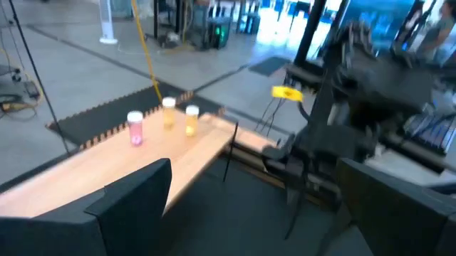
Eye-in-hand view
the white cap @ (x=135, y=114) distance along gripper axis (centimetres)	31.5
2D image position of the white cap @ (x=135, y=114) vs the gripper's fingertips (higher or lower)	higher
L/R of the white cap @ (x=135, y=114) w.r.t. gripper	left
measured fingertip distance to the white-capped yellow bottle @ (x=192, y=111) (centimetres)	38.7
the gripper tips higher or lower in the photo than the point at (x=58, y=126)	lower
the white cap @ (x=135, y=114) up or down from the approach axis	down
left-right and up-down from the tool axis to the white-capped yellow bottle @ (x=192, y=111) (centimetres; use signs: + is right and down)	-8.9, 7.2
